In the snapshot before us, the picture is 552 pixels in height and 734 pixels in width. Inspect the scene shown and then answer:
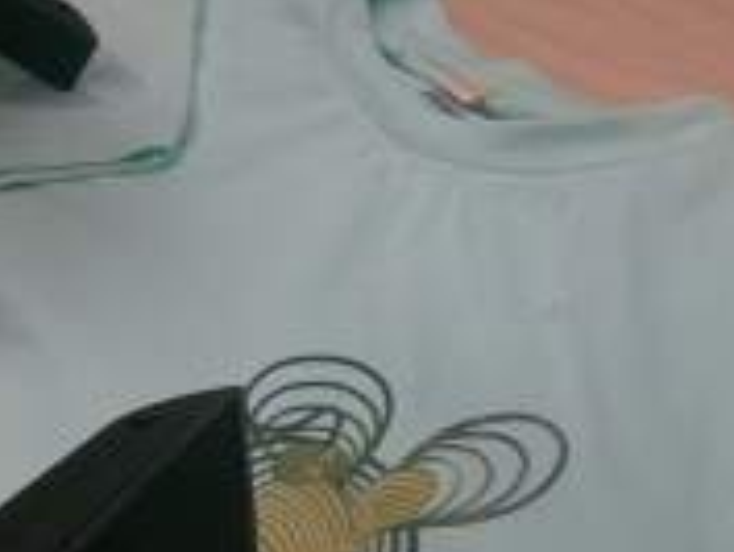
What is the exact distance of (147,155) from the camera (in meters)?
0.263

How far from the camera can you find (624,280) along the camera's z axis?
205 millimetres

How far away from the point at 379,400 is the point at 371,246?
4.7 centimetres

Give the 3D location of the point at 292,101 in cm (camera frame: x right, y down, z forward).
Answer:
(-1.9, -4.9, 27.2)

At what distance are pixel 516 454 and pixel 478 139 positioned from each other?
99 millimetres

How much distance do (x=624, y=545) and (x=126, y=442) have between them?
0.109 metres

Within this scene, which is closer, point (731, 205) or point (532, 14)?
point (731, 205)

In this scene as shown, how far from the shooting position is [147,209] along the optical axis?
249 millimetres

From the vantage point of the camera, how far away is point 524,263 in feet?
0.701

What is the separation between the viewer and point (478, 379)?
7.58 inches

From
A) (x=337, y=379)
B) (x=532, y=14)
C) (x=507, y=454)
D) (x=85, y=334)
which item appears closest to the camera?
(x=507, y=454)

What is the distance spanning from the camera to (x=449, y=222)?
228 mm

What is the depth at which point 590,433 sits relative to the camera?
0.178 meters

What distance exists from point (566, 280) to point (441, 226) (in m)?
0.036

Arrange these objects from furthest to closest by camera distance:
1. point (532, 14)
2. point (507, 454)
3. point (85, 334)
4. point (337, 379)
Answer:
point (532, 14) > point (85, 334) > point (337, 379) > point (507, 454)

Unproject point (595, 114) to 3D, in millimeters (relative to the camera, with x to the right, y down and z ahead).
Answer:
(61, -44, 240)

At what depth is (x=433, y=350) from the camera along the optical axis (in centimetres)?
20.0

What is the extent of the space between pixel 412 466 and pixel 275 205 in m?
0.089

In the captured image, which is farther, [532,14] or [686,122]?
[532,14]

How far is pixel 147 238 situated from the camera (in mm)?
241

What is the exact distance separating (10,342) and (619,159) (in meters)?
0.152

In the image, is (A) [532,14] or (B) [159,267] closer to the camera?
(B) [159,267]

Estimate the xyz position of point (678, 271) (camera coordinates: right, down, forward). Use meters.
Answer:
(0.072, -0.001, 0.203)
